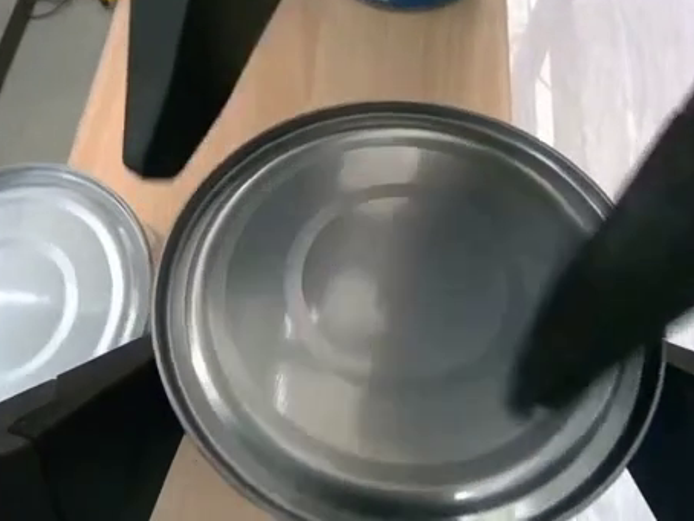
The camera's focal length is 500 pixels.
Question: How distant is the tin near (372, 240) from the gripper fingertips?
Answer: 2.7 cm

